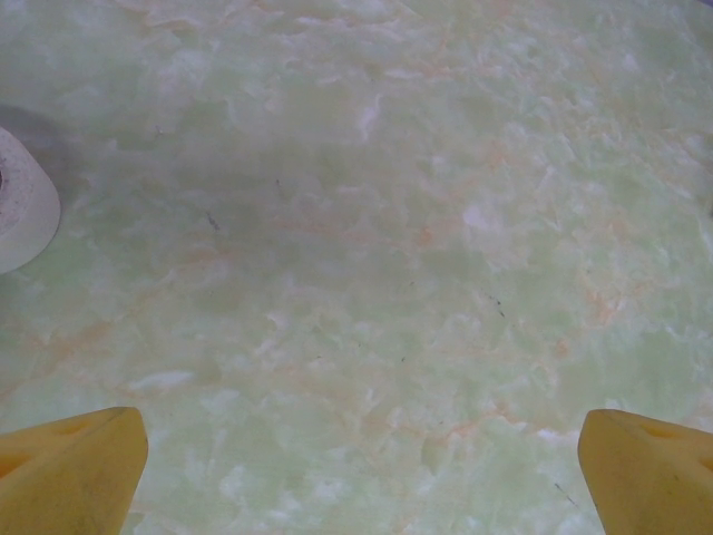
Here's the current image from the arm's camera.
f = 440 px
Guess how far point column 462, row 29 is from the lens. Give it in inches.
Around 13.5 in
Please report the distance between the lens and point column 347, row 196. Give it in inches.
Around 10.8 in
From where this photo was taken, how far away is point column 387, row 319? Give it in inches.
Around 10.4 in
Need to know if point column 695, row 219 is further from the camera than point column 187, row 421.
Yes
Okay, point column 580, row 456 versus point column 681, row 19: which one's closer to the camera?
Point column 580, row 456
